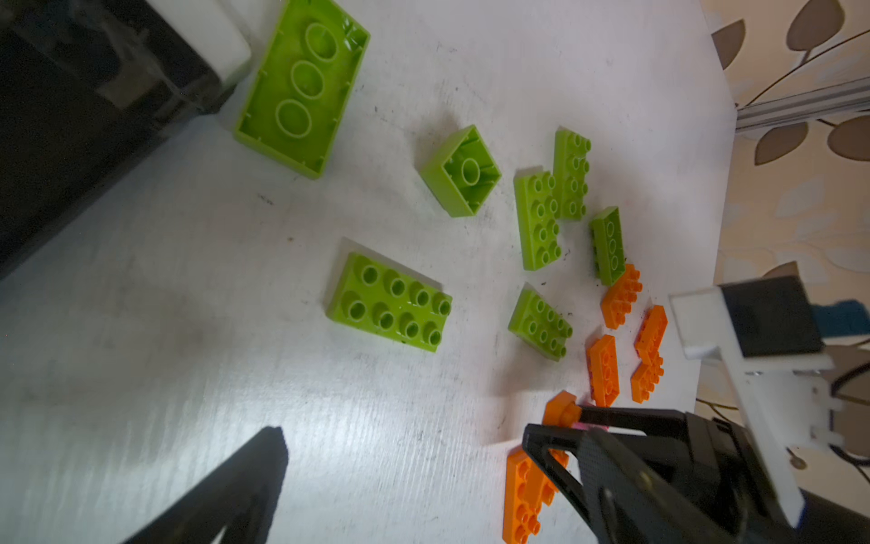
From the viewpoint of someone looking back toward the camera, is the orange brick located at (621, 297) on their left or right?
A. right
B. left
B
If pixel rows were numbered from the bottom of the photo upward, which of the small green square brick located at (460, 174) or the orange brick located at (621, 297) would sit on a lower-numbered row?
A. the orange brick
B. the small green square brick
A
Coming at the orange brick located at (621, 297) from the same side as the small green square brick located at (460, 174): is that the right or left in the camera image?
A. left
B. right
A
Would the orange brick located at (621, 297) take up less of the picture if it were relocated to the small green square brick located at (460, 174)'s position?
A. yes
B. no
B
